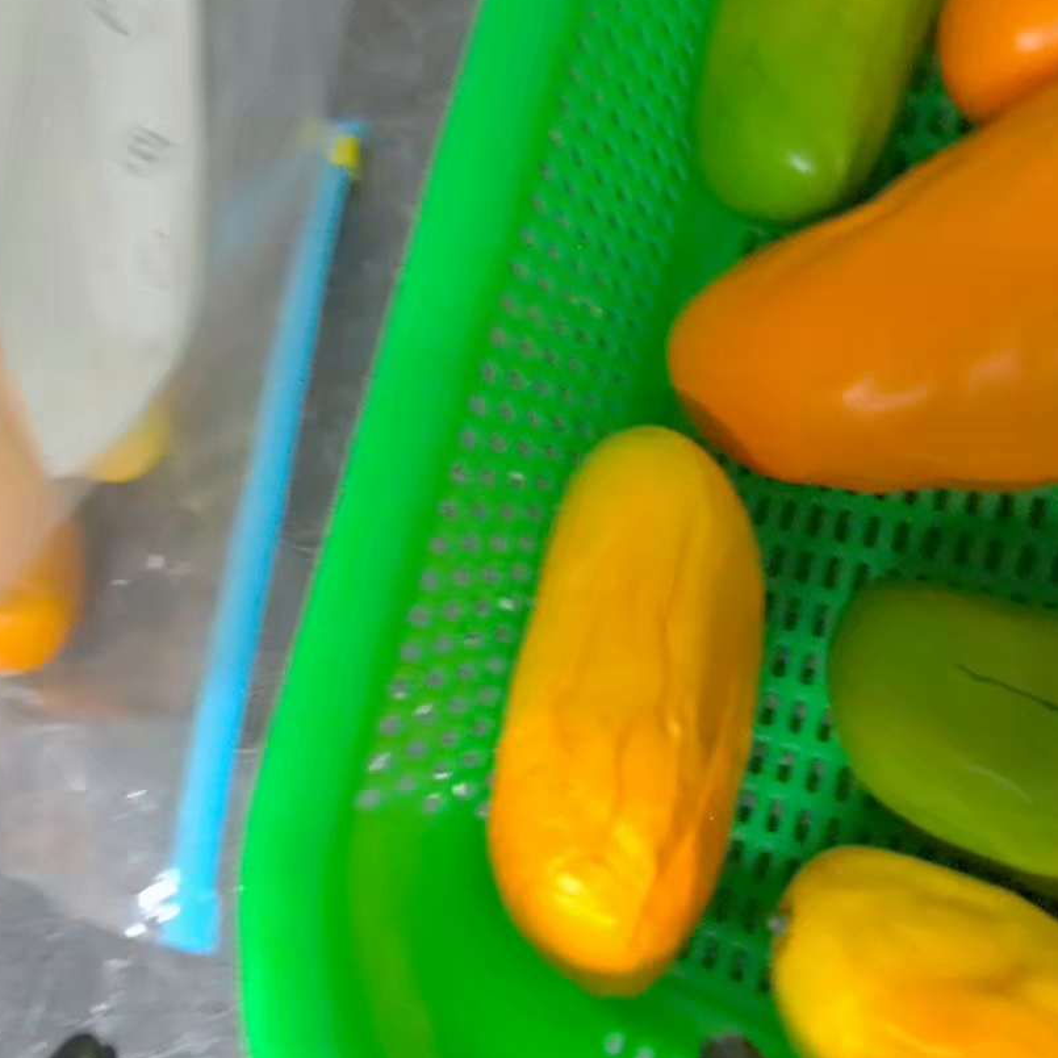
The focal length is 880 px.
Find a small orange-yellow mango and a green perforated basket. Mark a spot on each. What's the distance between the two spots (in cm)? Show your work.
Small orange-yellow mango: pixel (624, 709), depth ≈ 18.9 cm
Green perforated basket: pixel (337, 601), depth ≈ 17.5 cm
Offset in the image plane ≈ 6.4 cm
Depth offset = 18.9 − 17.5 = 1.4 cm
Straight-line distance = √(offset in the image plane² + depth offset²) = √(6.4² + 1.4²) = 6.6 cm
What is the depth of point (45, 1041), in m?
0.293
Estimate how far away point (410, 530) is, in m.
0.179
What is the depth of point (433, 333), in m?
0.179
